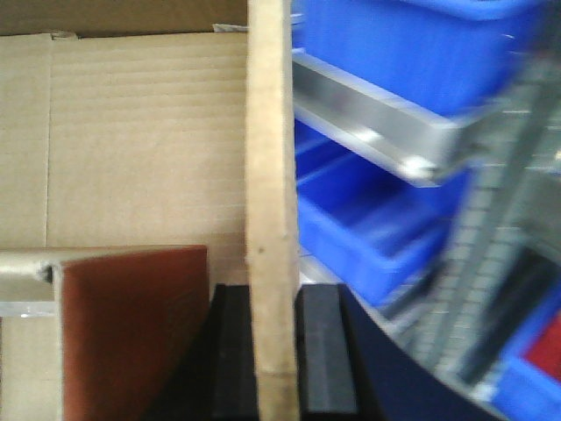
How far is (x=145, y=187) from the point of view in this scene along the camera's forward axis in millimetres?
263

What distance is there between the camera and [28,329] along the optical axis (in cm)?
26.7

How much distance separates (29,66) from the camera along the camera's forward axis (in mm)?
282

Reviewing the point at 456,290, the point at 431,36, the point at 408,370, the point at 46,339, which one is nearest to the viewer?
the point at 408,370

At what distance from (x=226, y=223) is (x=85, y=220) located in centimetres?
8.6

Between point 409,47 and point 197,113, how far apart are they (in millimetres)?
391

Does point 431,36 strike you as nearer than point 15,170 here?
No

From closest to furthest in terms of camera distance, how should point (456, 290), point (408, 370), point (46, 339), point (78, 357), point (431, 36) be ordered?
point (408, 370) → point (78, 357) → point (46, 339) → point (431, 36) → point (456, 290)

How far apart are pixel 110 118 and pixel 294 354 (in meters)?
0.233

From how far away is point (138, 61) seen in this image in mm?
278

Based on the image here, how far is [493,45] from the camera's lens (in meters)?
0.509

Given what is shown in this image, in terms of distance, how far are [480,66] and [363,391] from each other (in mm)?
532

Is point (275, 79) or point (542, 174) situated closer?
point (275, 79)

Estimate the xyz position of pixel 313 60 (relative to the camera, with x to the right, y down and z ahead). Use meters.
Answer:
(0.053, -0.221, 0.702)

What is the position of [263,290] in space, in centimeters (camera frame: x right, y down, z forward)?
(-0.3, 1.7, 7.9)

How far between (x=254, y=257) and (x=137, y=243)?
19.7cm

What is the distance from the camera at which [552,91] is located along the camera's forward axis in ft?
1.733

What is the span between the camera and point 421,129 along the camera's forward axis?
0.577 m

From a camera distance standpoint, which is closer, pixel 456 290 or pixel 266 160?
pixel 266 160

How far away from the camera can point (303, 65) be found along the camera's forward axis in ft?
2.318

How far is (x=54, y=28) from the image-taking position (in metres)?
0.273

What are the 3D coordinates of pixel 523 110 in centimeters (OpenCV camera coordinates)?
(31.1, -11.1, 55.9)

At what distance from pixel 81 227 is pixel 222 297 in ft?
0.638
